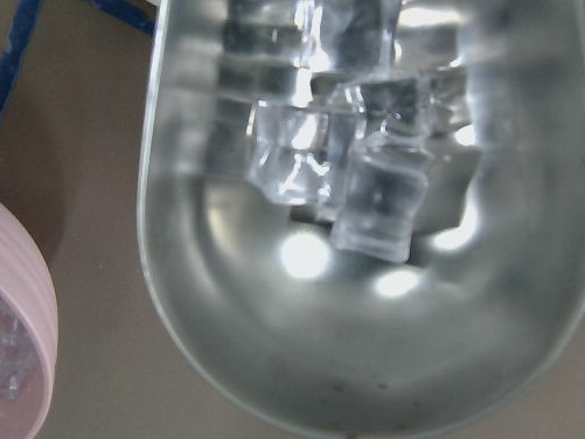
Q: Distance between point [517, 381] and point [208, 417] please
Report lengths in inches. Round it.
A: Roughly 13 in.
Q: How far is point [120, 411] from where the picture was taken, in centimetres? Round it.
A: Roughly 42 cm.
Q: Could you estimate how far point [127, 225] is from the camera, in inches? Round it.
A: Roughly 13 in.
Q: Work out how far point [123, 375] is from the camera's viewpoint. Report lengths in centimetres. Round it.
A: Roughly 40 cm.
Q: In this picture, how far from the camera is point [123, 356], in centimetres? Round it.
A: Roughly 39 cm.
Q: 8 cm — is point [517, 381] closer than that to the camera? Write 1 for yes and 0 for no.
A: 0
